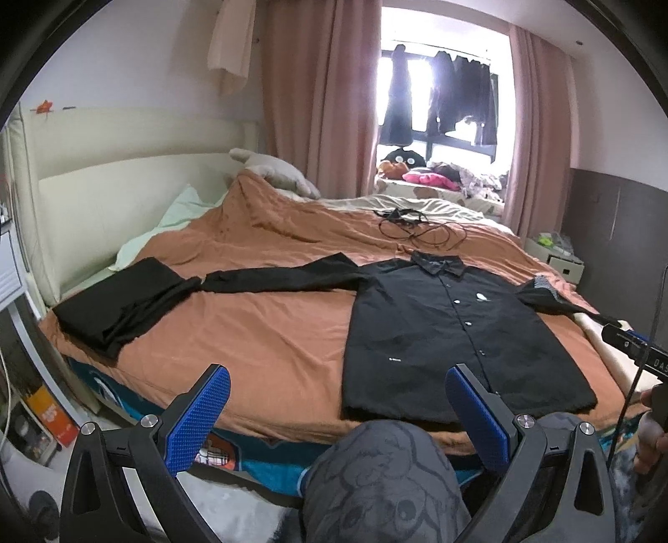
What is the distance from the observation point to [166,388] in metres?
0.319

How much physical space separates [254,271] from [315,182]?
1371mm

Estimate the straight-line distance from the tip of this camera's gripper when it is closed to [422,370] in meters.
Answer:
0.296

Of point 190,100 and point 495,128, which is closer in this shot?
point 190,100

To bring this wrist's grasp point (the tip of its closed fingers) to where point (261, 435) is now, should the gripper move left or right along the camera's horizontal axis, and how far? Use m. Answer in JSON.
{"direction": "left", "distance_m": 0.105}

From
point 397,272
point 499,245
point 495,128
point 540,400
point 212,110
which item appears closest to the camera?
point 540,400

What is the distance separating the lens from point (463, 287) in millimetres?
713

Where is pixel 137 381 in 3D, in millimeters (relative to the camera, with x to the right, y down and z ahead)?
(-337, 156, 321)

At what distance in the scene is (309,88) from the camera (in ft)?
4.851

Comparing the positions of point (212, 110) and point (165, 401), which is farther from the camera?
point (212, 110)

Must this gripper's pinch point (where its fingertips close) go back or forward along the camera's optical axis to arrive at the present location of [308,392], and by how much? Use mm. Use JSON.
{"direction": "forward", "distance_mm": 215}

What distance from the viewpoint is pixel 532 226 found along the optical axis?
1.600 m

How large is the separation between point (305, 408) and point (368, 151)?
5.913 feet

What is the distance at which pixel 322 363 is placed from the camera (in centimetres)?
39.4

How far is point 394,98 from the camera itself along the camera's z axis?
1735 mm

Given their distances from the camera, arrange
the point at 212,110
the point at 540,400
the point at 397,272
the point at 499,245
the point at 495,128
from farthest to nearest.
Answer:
the point at 495,128 → the point at 212,110 → the point at 499,245 → the point at 397,272 → the point at 540,400

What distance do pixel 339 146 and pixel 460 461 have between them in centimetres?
190.1

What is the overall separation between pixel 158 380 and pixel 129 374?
0.073 m

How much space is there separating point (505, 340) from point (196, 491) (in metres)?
0.870

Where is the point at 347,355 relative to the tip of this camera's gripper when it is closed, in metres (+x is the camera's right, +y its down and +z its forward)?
(0.019, 0.071, 0.279)

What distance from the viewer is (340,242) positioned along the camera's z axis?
1007 mm

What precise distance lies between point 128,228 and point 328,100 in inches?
60.71

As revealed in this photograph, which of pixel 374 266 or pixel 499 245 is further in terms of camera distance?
pixel 499 245

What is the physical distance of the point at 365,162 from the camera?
1.708 m

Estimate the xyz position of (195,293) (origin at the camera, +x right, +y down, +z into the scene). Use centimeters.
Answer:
(-34.5, 0.8, 57.0)

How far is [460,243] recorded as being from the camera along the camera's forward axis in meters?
1.018

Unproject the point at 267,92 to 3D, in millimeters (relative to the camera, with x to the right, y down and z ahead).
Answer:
(-529, -1546, 1528)
